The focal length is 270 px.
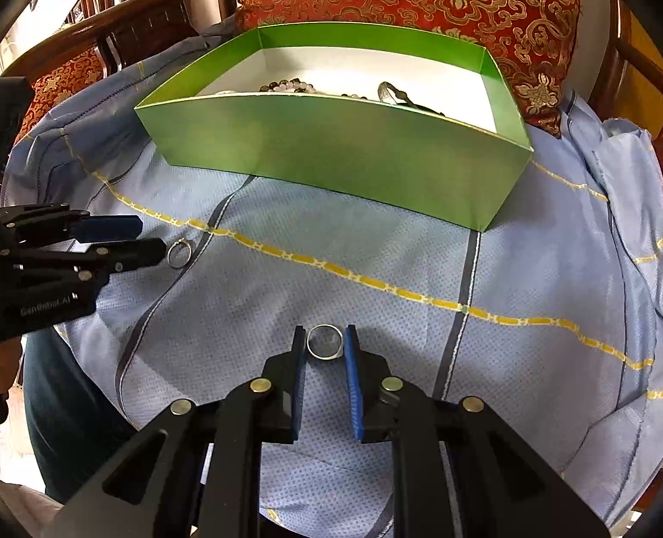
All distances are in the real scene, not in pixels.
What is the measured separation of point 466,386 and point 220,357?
0.430 feet

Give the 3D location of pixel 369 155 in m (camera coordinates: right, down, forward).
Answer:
(0.021, -0.062, 0.137)

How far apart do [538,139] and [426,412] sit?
0.305 metres

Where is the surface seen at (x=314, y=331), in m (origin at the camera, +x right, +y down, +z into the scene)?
(-0.009, 0.032, 0.136)

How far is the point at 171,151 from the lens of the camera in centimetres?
18.7

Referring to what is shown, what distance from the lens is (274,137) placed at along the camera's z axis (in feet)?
0.478

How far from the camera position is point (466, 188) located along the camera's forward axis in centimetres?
13.1

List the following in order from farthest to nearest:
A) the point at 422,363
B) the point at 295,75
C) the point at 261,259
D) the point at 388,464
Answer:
the point at 295,75
the point at 261,259
the point at 422,363
the point at 388,464

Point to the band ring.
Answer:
(325, 341)

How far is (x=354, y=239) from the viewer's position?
0.160m

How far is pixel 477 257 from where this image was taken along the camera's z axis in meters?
0.149

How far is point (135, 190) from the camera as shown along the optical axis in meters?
0.197

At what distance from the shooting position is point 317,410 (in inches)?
4.58

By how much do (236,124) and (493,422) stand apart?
193mm

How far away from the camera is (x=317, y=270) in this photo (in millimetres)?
152

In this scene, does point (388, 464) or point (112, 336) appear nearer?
point (388, 464)

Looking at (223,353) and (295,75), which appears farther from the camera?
(295,75)

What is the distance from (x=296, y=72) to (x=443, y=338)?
32.7 cm
